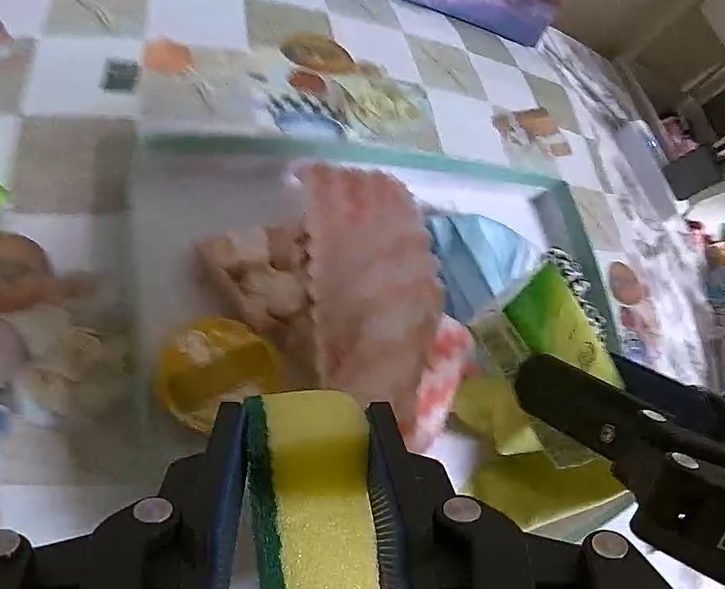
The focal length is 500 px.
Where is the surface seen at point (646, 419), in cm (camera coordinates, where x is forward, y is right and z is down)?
(11.2, 7.5, 3.2)

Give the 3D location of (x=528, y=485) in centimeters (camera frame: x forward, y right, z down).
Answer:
(24.1, 9.1, 10.0)

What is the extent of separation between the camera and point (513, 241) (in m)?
0.30

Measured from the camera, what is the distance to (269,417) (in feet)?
0.38

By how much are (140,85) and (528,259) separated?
0.824 feet

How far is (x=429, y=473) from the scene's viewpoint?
9.4 cm

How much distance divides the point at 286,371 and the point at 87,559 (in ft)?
0.49

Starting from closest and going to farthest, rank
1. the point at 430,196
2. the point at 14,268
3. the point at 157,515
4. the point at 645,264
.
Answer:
the point at 157,515
the point at 14,268
the point at 430,196
the point at 645,264

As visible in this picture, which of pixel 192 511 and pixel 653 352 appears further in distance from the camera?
pixel 653 352

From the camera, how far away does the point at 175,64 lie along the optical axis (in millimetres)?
257

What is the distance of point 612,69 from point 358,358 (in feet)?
2.12

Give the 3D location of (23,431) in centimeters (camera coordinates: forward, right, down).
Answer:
(16.3, -13.6, 5.7)

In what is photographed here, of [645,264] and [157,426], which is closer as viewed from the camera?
[157,426]

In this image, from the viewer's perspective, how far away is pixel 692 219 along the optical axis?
524 mm

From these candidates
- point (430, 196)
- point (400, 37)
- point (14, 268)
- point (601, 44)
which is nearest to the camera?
point (14, 268)

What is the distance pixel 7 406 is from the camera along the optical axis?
16.3cm

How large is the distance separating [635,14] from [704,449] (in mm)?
701

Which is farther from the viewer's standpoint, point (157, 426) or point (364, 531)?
point (157, 426)

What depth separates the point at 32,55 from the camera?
0.707 ft

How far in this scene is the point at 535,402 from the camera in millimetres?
143

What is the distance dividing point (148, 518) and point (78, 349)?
14.2 centimetres

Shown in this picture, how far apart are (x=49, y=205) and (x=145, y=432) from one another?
0.12 meters

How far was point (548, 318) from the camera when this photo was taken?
0.16 m
